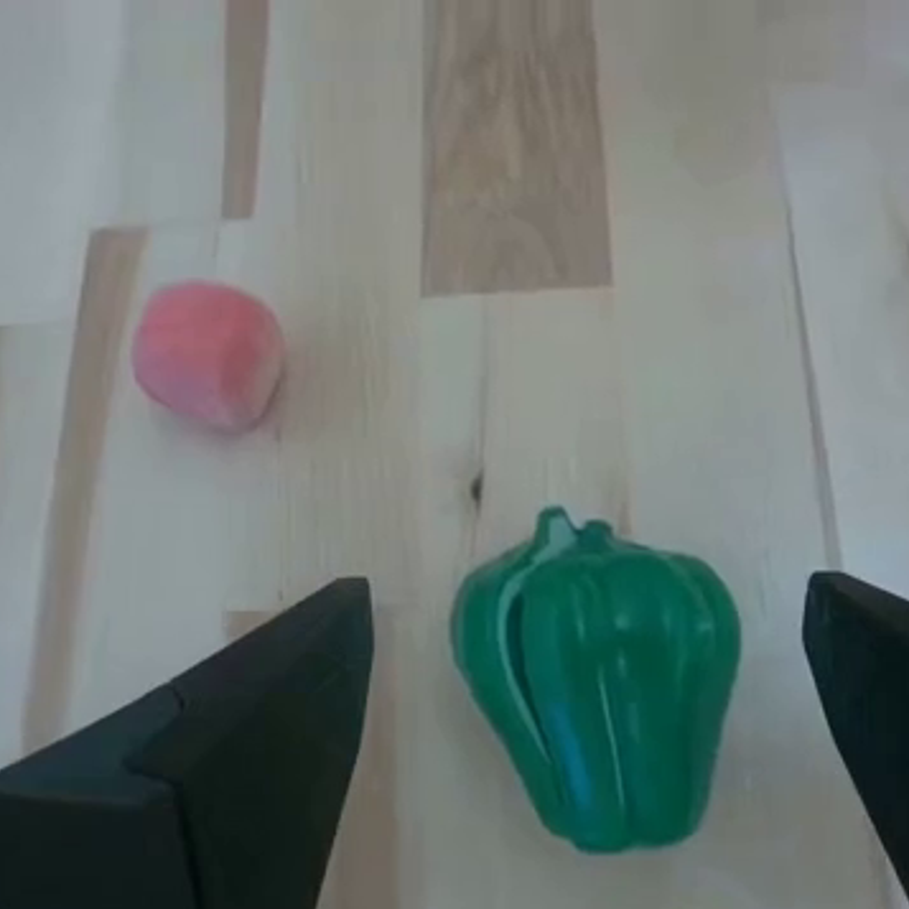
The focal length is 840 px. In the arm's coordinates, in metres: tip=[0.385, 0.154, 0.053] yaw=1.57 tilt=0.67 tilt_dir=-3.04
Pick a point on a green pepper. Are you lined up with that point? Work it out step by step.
Green pepper: at (602, 668)
Going straight down, the gripper lands at: (589, 627)
Offset right in the picture ~ 0.002 m
Offset up in the picture ~ -0.006 m
Picture right, in the arm's axes = (cos(yaw), sin(yaw)) = (cos(1.57), sin(1.57)) = (0.001, 1.000)
Picture up, in the arm's axes = (-sin(yaw), cos(yaw)) = (-1.000, 0.001)
Move = offset right * picture right + offset up * picture up = 0.002 * (0.001, 1.000) + (-0.006) * (-1.000, 0.001) = (0.006, 0.002) m
New position = tip + move = (0.385, 0.154) + (0.006, 0.002) = (0.391, 0.156) m
Distance to move = sqrt(0.006**2 + 0.002**2) = 0.006 m
Lined up (within 0.02 m)? 0.006 < 0.02, so yes
